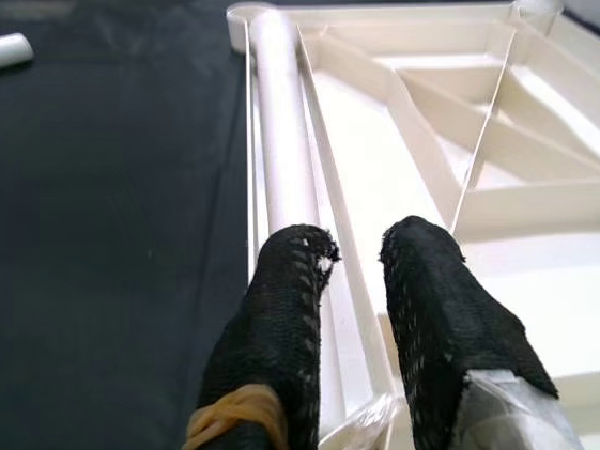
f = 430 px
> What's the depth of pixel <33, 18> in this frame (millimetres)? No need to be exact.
510 mm
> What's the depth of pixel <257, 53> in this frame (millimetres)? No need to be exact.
337 mm
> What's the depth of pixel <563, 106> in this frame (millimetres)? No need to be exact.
314 mm
